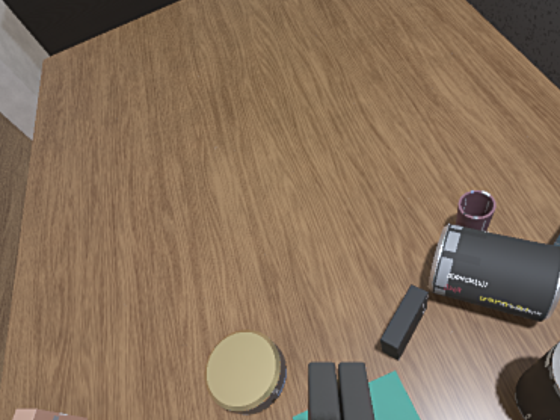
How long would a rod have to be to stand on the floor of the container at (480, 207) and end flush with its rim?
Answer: approx. 6 centimeters
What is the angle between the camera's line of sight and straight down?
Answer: approx. 39 deg
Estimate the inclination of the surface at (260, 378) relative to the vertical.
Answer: approx. 90 deg
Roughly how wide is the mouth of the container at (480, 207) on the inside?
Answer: approx. 3 centimeters
